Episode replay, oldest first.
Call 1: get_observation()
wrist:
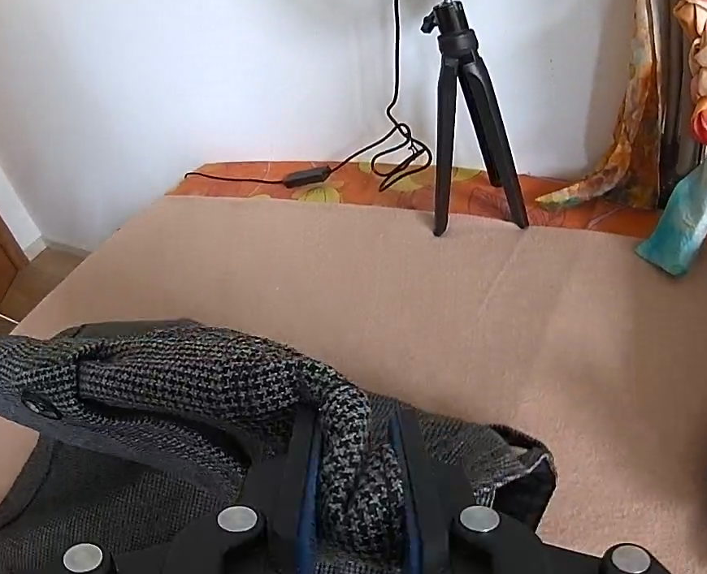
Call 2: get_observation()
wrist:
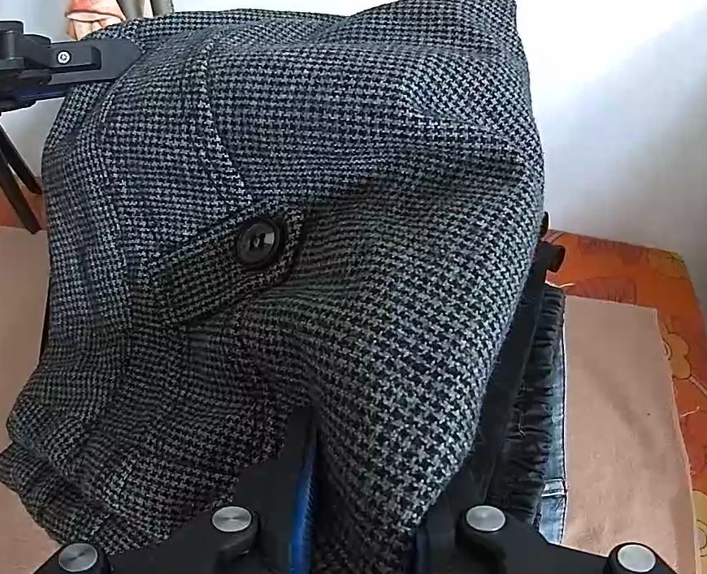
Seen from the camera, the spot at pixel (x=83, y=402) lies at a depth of 5.9 inches.
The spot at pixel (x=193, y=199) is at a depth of 6.0 inches.
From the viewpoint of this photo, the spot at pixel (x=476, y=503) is 3.2 inches away.
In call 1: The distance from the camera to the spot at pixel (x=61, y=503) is 11.0 inches.
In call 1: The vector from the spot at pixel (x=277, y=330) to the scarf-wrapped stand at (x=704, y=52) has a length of 15.4 inches.
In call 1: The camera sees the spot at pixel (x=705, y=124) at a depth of 10.6 inches.
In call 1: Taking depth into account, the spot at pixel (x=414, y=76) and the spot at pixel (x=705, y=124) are 12.1 inches apart.
